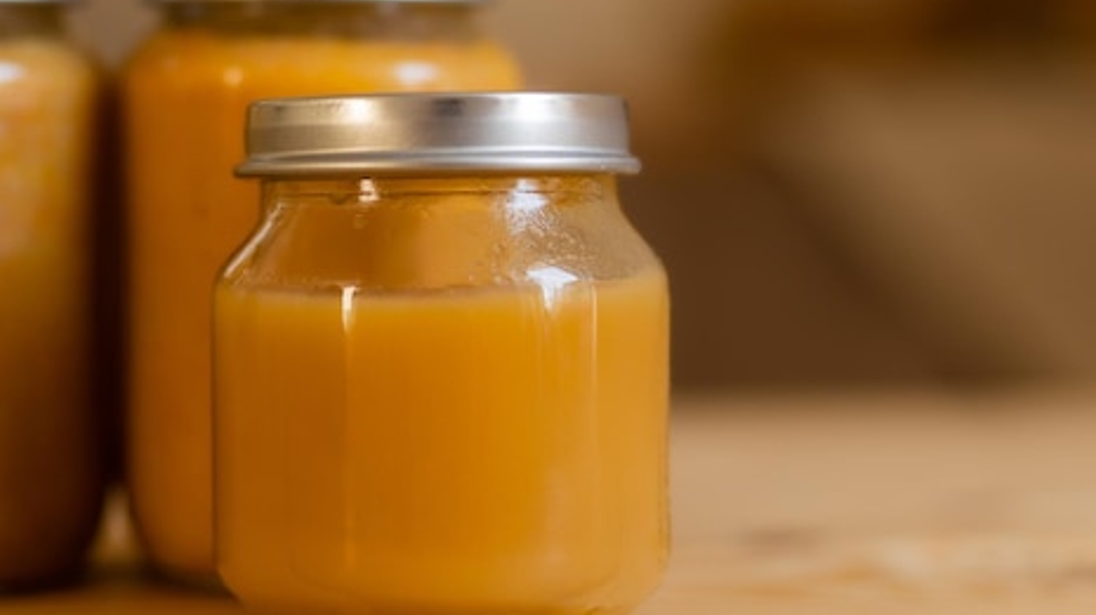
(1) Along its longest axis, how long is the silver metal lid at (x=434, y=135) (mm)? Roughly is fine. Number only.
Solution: 53
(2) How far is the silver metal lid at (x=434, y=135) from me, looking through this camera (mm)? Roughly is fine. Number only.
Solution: 478
